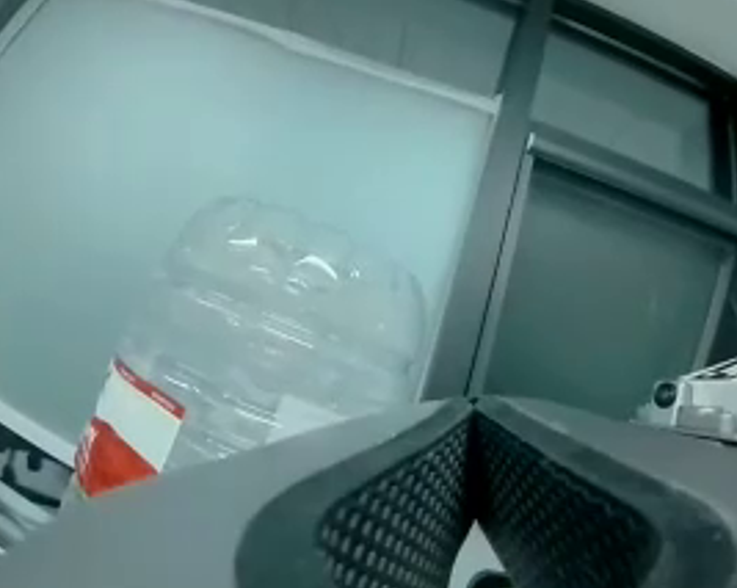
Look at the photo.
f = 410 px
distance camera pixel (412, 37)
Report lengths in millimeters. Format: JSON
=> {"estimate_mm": 1163}
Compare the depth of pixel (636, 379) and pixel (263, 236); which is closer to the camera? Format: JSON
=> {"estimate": "pixel (263, 236)"}
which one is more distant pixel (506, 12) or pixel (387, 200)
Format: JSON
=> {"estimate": "pixel (506, 12)"}
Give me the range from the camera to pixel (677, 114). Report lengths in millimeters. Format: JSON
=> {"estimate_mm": 1162}
